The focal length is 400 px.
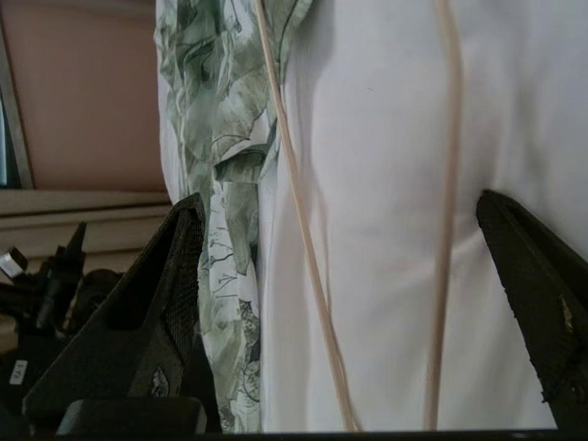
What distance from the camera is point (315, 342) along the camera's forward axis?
0.178 meters

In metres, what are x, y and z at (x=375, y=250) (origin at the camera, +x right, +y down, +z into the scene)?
(0.028, 0.010, 0.133)

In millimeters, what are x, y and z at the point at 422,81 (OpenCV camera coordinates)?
(35, -38, 106)

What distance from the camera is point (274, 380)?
0.230m

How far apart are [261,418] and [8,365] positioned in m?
0.356

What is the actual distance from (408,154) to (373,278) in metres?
0.046

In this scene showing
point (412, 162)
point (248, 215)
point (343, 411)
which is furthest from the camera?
point (248, 215)

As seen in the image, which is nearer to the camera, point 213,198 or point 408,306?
point 408,306

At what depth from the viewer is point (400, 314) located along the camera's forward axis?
0.412ft

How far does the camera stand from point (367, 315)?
0.458 feet

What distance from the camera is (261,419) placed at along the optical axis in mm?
273

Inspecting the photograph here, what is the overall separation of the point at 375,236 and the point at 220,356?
249 mm

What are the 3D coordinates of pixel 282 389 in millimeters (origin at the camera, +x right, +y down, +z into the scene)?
(-6, 94, 220)

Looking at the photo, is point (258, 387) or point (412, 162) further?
point (258, 387)

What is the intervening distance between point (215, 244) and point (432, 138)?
0.883ft

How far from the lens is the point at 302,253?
181 millimetres

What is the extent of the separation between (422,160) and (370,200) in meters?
0.027

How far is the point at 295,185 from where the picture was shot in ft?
0.603

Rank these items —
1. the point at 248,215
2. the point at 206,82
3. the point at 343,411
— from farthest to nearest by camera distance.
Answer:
the point at 206,82 > the point at 248,215 > the point at 343,411

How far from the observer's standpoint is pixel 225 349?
1.089 feet

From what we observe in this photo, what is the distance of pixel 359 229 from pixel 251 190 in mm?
125

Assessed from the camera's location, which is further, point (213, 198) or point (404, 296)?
point (213, 198)

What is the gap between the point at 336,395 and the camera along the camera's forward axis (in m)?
0.165
